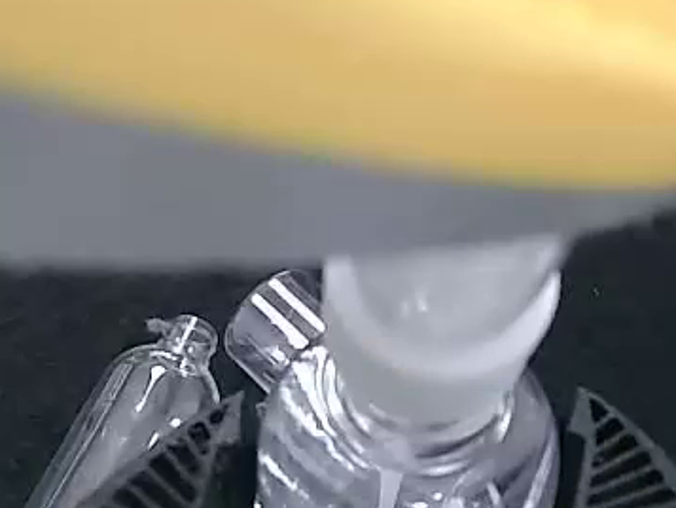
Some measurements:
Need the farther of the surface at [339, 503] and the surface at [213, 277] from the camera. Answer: The surface at [213, 277].
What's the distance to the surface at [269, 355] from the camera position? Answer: 0.282m.
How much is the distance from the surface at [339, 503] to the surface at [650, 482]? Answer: 0.039m.
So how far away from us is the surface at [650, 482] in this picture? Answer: 0.105m.
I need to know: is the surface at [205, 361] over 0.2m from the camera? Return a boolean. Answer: True
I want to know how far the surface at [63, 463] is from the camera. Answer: 0.245m.
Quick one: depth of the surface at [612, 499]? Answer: 0.102m.
